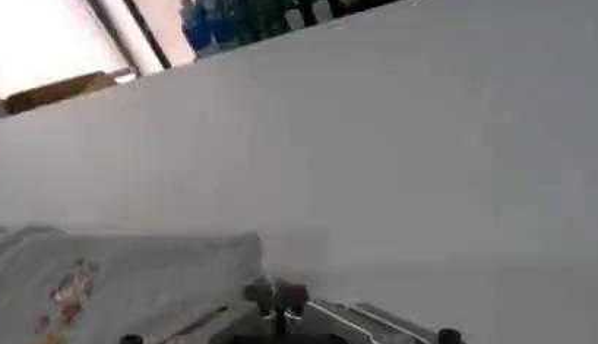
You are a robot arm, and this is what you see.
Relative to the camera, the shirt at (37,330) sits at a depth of 297 millimetres.
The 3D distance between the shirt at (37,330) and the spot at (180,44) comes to 1992 millimetres.
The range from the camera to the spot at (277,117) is 381 millimetres.
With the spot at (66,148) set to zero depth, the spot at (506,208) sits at -231 millimetres.
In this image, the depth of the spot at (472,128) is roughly 298 millimetres.
